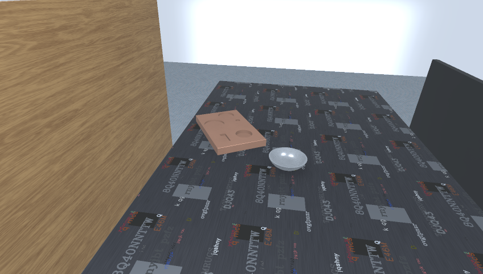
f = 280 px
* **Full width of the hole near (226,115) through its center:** 4 centimeters
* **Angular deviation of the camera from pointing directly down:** 62°
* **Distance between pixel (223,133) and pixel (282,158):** 16 centimeters
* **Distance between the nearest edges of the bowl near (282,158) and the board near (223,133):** 5 centimeters
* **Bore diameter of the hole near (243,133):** 4 centimeters
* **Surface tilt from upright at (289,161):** 89°
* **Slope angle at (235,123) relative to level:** 3°
